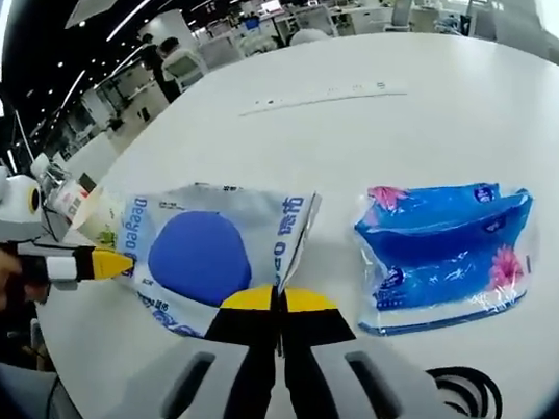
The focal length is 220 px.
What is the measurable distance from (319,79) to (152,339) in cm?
48.4

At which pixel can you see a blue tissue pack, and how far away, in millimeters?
(446, 250), 110 millimeters

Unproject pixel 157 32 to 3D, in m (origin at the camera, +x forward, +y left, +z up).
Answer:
(3.354, 2.948, 4.163)

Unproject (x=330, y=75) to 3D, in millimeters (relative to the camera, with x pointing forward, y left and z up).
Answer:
(376, -104, 269)

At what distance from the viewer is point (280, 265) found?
0.395 ft

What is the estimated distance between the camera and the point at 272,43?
1.898 metres

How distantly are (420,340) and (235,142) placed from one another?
0.319m

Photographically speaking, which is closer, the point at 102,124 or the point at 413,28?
the point at 413,28

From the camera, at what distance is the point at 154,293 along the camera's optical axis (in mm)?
176

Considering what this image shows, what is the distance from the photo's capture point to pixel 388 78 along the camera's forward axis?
304 millimetres

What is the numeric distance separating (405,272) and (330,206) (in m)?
0.087

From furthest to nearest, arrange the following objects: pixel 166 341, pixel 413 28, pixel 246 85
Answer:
pixel 413 28 > pixel 246 85 > pixel 166 341

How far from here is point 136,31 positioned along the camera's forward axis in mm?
3093

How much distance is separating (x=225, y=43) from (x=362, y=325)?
274.1 cm

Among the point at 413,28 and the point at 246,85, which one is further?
the point at 413,28

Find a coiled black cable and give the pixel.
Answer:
(461, 388)

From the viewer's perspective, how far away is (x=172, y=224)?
0.193m

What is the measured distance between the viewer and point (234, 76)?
24.53 inches

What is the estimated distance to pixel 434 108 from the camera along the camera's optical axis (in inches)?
8.63

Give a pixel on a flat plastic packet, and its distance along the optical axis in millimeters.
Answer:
[201,254], 167 millimeters
